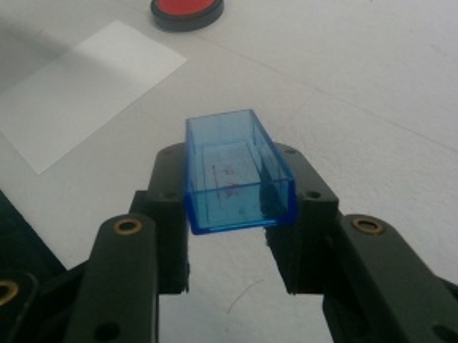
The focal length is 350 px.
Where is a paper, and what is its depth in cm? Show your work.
Location: (53, 108)
Edges: (10, 141), (146, 36)
Span in the image = √((146 - 10)² + (141 - 36)²) = 172 px
True span ≈ 14.7 cm
Depth = focal length · true span / span in the image = 350 · 14.7 / 172 = 29.9 cm
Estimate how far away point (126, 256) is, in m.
0.063
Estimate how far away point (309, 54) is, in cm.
27.1
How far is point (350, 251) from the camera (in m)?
0.065
